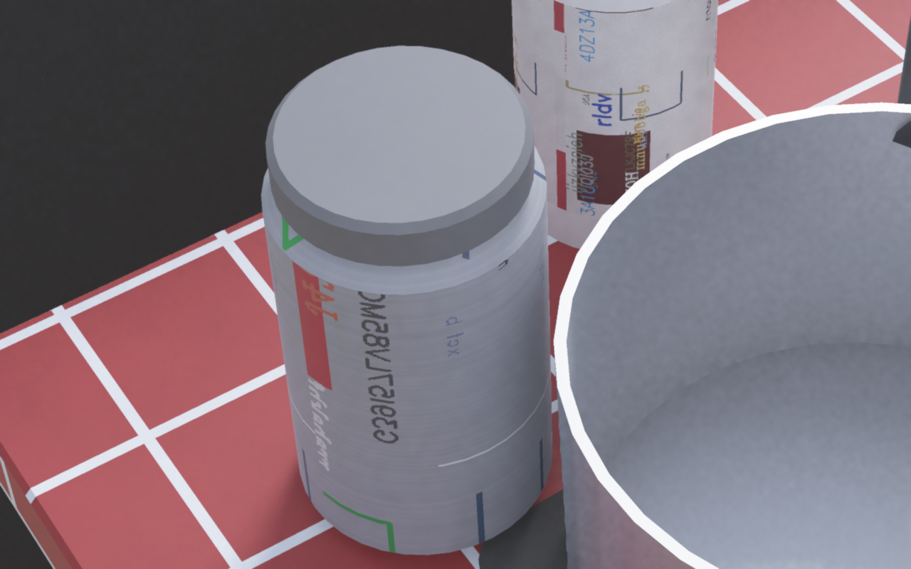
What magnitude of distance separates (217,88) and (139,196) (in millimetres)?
53

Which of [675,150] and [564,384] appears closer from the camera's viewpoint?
[564,384]

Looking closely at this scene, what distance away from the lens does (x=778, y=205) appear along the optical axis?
2.241 feet

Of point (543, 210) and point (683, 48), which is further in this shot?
point (683, 48)

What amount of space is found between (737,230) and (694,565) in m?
0.144

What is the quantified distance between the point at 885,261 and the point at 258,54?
0.325 meters

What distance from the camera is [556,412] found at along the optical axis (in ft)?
2.365

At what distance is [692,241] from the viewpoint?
0.677m

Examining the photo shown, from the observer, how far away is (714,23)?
720 mm

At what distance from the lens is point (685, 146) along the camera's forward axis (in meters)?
0.739

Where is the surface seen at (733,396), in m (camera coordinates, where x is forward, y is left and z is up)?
(0.716, -0.080, -0.032)

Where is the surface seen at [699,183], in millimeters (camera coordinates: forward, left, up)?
(662, -65, 27)

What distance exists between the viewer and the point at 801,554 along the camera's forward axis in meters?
0.677

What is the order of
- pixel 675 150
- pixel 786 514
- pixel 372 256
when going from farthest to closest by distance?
pixel 675 150
pixel 786 514
pixel 372 256

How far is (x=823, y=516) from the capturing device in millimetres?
686

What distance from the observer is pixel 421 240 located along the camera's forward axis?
592 millimetres

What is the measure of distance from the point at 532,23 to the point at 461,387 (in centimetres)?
12.8

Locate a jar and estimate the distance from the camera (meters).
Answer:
[412,296], 0.602 meters
